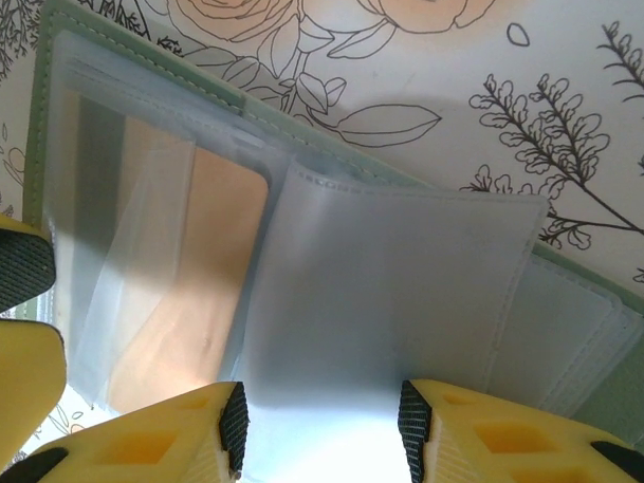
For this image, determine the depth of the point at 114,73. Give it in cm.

9.8 cm.

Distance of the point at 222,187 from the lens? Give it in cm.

9.2 cm.

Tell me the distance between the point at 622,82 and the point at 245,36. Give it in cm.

7.1 cm.

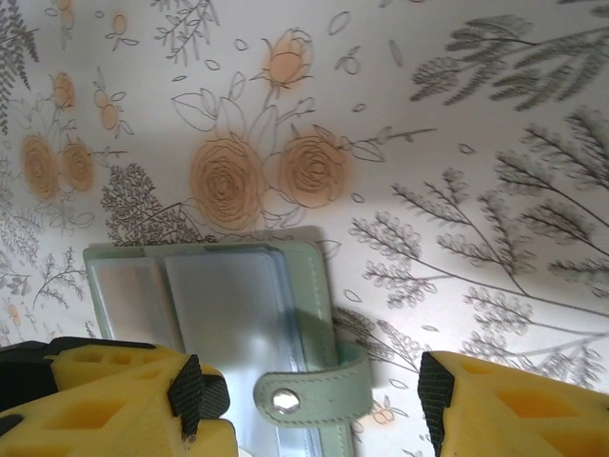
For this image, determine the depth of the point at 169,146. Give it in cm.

16.7 cm.

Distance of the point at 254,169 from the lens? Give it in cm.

14.7 cm.

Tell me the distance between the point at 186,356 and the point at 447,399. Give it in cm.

5.9 cm.

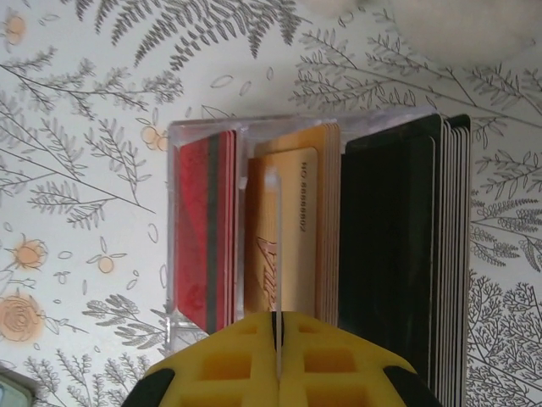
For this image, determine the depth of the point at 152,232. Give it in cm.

18.3 cm.

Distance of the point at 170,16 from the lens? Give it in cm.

18.2 cm.

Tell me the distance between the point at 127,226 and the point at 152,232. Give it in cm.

1.5 cm.

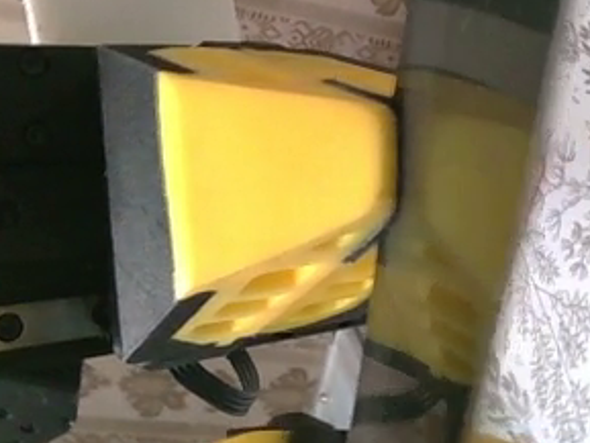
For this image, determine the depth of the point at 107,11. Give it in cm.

17.5 cm.

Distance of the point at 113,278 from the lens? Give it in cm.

15.6 cm.

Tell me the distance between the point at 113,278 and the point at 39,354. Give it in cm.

2.8 cm.

